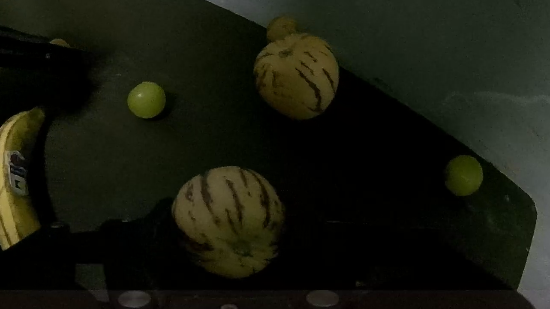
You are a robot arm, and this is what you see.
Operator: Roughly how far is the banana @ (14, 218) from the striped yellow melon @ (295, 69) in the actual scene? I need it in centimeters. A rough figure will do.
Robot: It's about 18 centimeters.
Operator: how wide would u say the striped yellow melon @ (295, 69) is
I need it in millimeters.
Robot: 48 millimeters wide.
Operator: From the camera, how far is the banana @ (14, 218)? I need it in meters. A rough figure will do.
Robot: 0.15 meters or so.
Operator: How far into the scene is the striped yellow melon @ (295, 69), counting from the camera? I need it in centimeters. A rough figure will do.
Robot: Approximately 17 centimeters.
